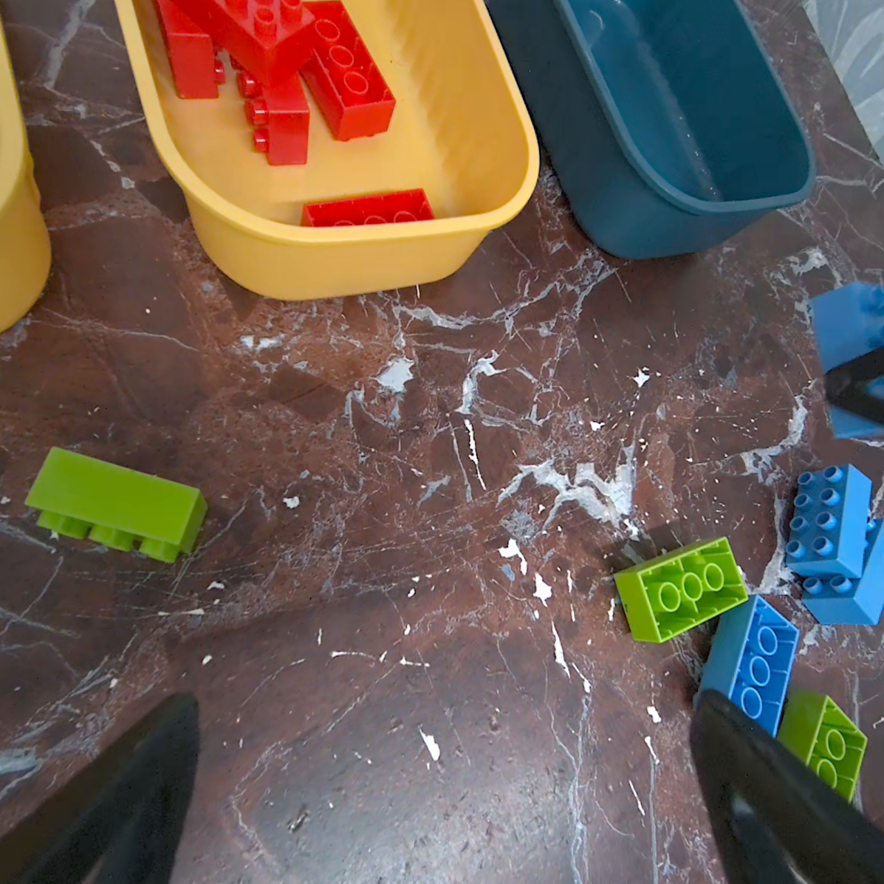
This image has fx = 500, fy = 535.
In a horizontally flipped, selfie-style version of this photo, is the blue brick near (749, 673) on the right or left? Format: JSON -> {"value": "left"}
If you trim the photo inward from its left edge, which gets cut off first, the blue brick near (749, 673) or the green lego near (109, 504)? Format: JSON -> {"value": "the green lego"}
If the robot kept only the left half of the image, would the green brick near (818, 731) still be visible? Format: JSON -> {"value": "no"}
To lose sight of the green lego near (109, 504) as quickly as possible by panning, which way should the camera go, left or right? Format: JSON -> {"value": "right"}
